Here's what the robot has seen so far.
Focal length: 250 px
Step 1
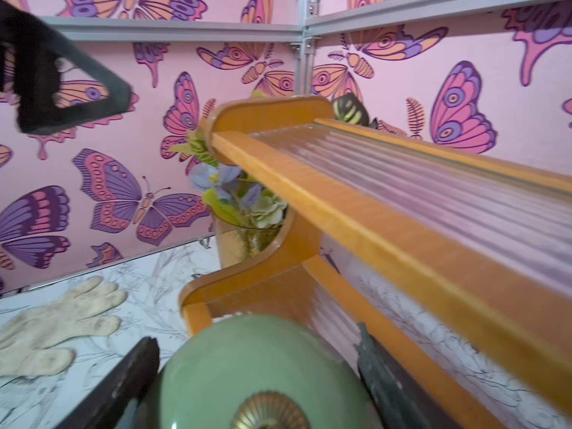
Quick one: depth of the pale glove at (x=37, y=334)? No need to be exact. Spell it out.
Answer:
Thirteen inches
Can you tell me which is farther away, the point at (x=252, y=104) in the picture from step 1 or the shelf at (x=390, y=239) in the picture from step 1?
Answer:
The point at (x=252, y=104) in the picture from step 1
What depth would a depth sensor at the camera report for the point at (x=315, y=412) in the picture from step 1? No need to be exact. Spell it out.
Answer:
Three inches
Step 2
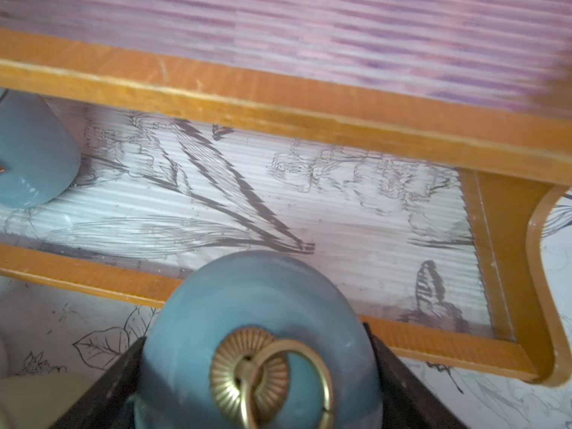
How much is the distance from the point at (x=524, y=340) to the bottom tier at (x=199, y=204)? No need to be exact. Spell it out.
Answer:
Ten inches
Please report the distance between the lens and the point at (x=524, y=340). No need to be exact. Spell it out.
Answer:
Eight inches
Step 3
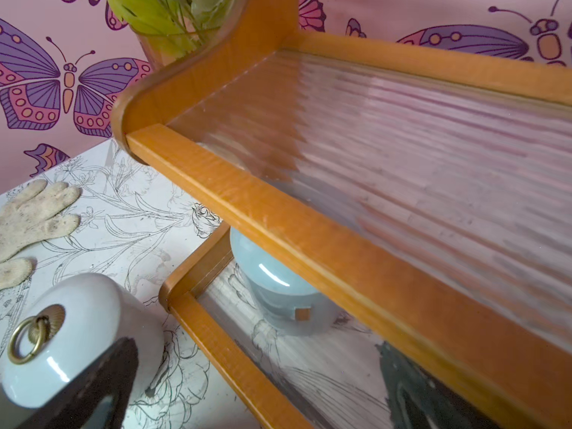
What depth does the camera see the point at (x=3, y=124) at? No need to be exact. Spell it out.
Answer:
Fourteen inches
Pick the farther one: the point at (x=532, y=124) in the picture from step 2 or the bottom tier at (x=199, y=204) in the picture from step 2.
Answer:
The bottom tier at (x=199, y=204) in the picture from step 2
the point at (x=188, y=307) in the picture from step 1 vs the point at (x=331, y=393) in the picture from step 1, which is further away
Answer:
The point at (x=188, y=307) in the picture from step 1
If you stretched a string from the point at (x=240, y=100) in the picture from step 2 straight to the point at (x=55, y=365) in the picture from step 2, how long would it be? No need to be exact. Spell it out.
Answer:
Nine inches
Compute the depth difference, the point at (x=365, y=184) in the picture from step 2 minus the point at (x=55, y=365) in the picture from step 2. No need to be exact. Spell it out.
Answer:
Four inches
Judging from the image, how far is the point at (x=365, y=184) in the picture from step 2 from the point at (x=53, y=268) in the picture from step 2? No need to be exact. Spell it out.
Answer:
Eleven inches
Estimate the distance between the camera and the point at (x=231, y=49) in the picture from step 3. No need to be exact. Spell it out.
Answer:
Six inches
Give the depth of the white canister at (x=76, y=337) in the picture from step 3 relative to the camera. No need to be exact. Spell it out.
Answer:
Five inches
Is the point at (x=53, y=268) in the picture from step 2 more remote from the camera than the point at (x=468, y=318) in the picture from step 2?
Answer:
No
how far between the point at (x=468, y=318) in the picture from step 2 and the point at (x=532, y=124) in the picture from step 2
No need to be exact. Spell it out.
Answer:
Seven inches
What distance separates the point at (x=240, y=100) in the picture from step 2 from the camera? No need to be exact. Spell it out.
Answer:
Three inches
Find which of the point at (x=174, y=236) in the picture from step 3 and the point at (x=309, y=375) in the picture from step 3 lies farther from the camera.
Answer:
The point at (x=174, y=236) in the picture from step 3
